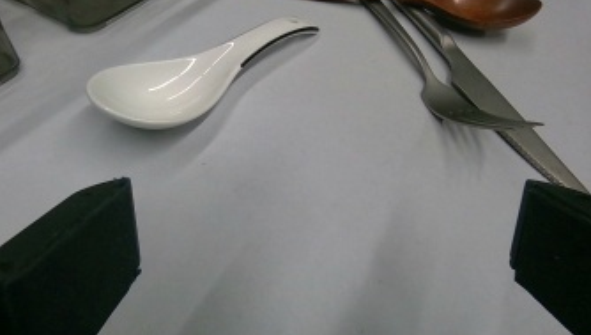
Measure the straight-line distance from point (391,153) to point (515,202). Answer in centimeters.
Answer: In the real scene, point (391,153) and point (515,202) are separated by 5.7 cm, point to point.
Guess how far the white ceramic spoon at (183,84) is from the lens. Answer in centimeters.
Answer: The estimated depth of the white ceramic spoon at (183,84) from the camera is 17.3 cm.
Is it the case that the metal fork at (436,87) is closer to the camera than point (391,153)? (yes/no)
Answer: No.
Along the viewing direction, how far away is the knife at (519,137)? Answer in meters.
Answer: Along the camera's viewing axis, the knife at (519,137) is 0.189 m out.
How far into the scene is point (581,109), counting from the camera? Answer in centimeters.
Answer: The distance between the lens and point (581,109) is 21.4 cm.
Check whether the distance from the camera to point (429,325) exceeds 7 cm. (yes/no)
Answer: Yes.
